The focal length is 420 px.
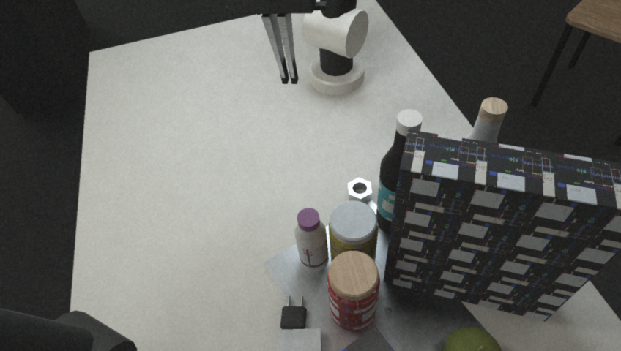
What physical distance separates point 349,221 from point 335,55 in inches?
16.33

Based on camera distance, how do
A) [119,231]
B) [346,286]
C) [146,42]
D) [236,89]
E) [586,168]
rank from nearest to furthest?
[586,168], [346,286], [119,231], [236,89], [146,42]

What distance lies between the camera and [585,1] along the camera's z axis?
5.544 ft

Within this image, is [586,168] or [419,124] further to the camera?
[419,124]

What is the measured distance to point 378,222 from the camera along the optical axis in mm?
670

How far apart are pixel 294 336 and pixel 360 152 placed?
0.359m

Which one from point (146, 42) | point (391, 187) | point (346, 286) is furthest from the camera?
point (146, 42)

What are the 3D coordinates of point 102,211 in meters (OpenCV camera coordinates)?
(-0.370, 0.064, 0.744)

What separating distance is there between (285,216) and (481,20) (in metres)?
2.250

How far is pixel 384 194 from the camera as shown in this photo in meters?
0.601

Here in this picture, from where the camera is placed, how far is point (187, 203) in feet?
2.430

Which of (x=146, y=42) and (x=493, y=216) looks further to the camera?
(x=146, y=42)

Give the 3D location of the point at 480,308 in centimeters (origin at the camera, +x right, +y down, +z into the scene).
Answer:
(23.9, 18.7, 58.9)

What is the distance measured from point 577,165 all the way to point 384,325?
324 millimetres

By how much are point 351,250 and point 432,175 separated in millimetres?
179

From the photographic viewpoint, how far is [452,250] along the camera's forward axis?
49.8 cm

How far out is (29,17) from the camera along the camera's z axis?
76.66 inches

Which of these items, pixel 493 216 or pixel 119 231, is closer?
pixel 493 216

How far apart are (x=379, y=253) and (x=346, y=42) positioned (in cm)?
39.0

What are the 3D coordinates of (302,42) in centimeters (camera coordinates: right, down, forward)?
(-1.9, -32.1, 101.1)

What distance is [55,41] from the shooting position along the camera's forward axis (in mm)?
2167

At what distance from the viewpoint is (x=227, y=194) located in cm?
74.6

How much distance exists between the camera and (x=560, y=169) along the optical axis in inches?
15.60
